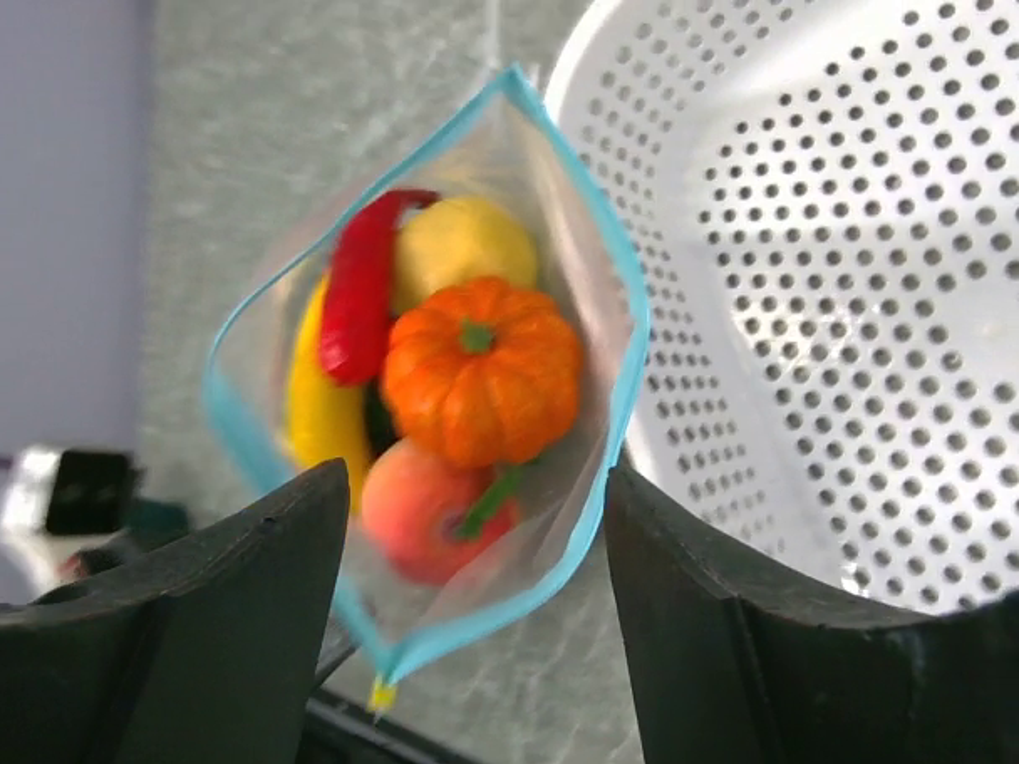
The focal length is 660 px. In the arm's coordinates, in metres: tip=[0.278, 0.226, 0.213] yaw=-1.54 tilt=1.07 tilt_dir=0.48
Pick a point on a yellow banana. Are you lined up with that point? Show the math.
Yellow banana: pixel (324, 411)
Where the gripper would land if it went straight down: (741, 451)
Error right in the image: about -0.159 m
Error up in the image: about 0.019 m
Image right, in the arm's axes = (cos(yaw), sin(yaw)) = (cos(-1.54), sin(-1.54)) = (0.031, -1.000)
Image up, in the arm's axes = (-sin(yaw), cos(yaw)) = (1.000, 0.031)
Move = error right * image right + error up * image up = -0.159 * (0.031, -1.000) + 0.019 * (1.000, 0.031) = (0.014, 0.160) m
Goal = tip + move = (0.278, 0.226) + (0.014, 0.160) = (0.292, 0.386) m
Length of the move = sqrt(0.014^2 + 0.160^2) = 0.161 m
Lined up (within 0.02 m)? 0.161 >= 0.02, so no
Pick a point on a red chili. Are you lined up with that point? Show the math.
Red chili: pixel (354, 334)
Where the gripper would land if it went straight down: (741, 451)
Error right in the image: about -0.123 m
Error up in the image: about 0.051 m
Image right, in the arm's axes = (cos(yaw), sin(yaw)) = (cos(-1.54), sin(-1.54)) = (0.031, -1.000)
Image up, in the arm's axes = (-sin(yaw), cos(yaw)) = (1.000, 0.031)
Move = error right * image right + error up * image up = -0.123 * (0.031, -1.000) + 0.051 * (1.000, 0.031) = (0.047, 0.125) m
Goal = tip + move = (0.278, 0.226) + (0.047, 0.125) = (0.325, 0.351) m
Length of the move = sqrt(0.047^2 + 0.125^2) = 0.134 m
Lined up (within 0.02 m)? 0.134 >= 0.02, so no
